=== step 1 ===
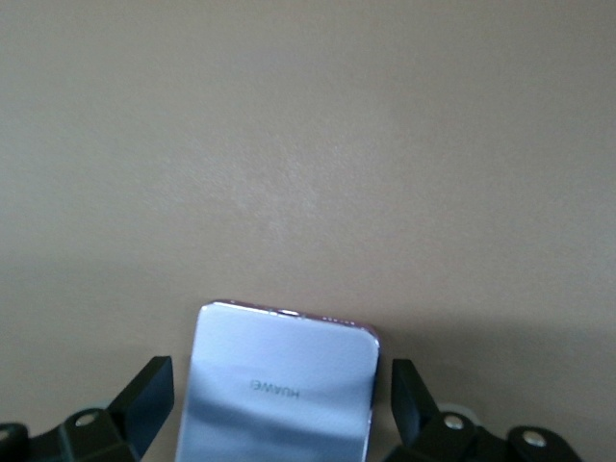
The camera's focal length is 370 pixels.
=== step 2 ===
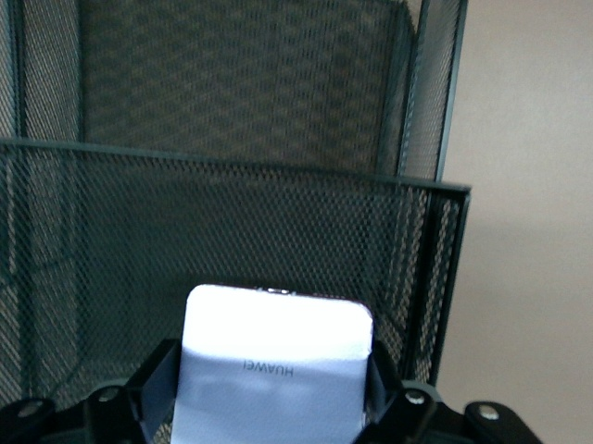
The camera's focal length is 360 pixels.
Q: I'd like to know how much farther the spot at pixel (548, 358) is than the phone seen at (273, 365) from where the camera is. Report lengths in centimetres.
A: 18.9
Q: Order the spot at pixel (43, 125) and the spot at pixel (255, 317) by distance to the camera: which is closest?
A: spot at pixel (255, 317)
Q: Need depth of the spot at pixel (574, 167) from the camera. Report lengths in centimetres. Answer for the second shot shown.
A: 30.4
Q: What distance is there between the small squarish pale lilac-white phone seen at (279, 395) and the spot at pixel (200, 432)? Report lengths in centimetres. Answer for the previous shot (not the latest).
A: 3.8
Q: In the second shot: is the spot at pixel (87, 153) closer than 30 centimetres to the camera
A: yes
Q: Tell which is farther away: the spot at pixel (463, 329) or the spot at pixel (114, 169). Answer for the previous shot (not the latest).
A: spot at pixel (114, 169)
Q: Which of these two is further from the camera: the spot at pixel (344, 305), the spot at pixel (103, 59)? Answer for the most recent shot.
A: spot at pixel (103, 59)
